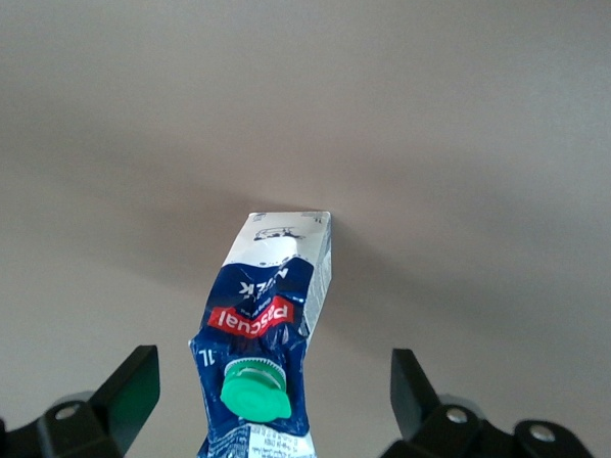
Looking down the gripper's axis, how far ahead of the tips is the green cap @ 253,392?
1.7 cm
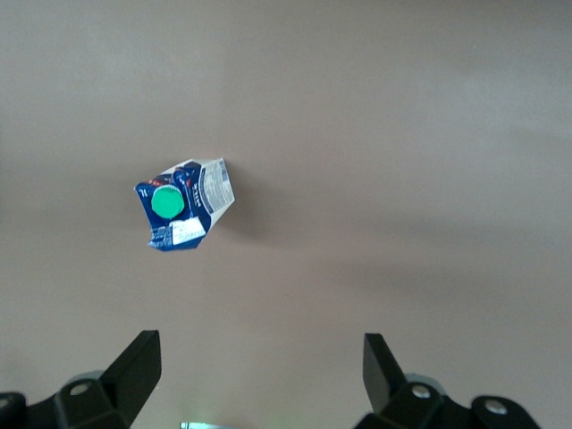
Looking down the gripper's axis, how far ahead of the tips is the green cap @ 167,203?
20.1 cm
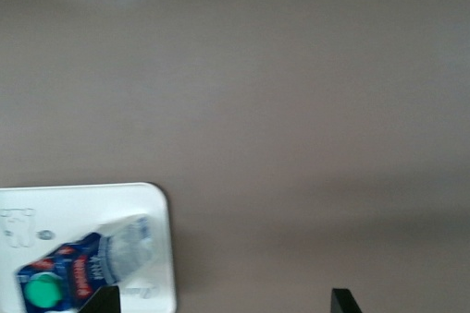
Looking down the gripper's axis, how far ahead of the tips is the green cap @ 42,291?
17.7 cm
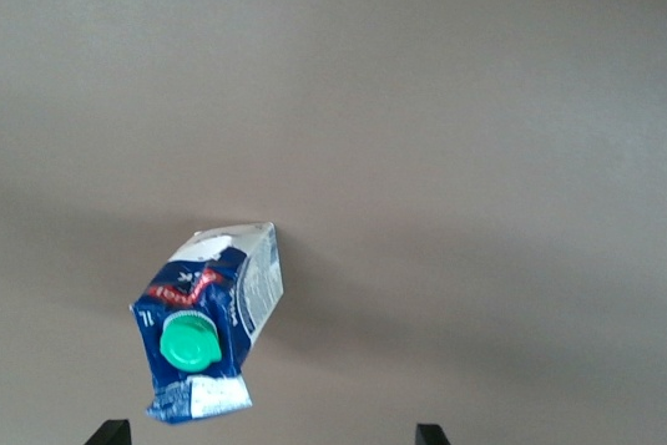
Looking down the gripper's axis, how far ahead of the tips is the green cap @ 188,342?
10.3 cm
